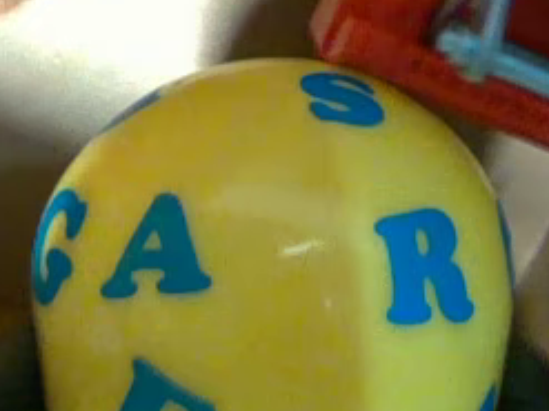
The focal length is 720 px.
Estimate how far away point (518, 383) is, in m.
0.08
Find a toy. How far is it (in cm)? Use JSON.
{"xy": [274, 241], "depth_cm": 7.0}
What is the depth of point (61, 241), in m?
0.08
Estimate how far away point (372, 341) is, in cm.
7.0
